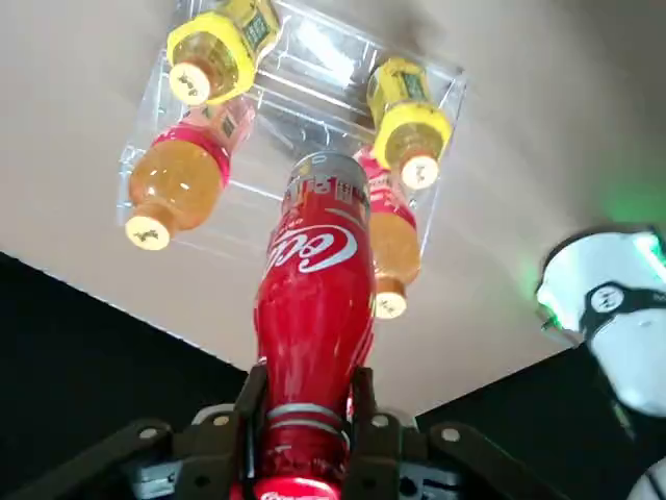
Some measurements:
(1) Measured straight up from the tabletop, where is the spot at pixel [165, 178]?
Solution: 25.4 cm
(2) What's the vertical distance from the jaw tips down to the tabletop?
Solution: 42.0 cm
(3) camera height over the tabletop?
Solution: 50.5 cm
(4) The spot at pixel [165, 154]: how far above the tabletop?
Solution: 23.6 cm
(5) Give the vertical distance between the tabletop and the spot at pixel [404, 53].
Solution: 0.0 cm
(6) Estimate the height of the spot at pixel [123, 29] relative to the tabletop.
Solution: 0.0 cm
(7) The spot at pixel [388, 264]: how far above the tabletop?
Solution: 26.4 cm
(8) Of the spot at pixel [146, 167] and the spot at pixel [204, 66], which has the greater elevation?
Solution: the spot at pixel [146, 167]
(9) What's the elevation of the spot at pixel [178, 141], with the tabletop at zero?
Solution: 22.1 cm
